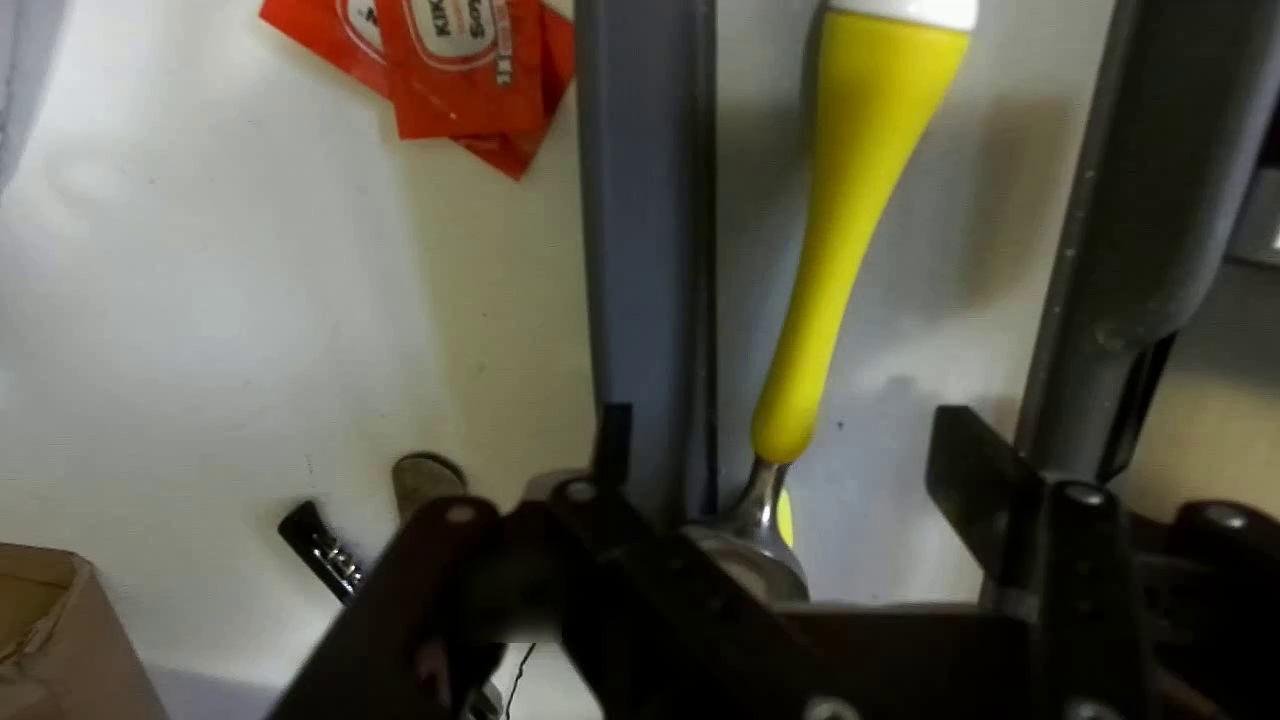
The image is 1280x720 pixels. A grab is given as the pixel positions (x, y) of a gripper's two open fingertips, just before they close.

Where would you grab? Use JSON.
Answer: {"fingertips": [[300, 570], [366, 518]]}

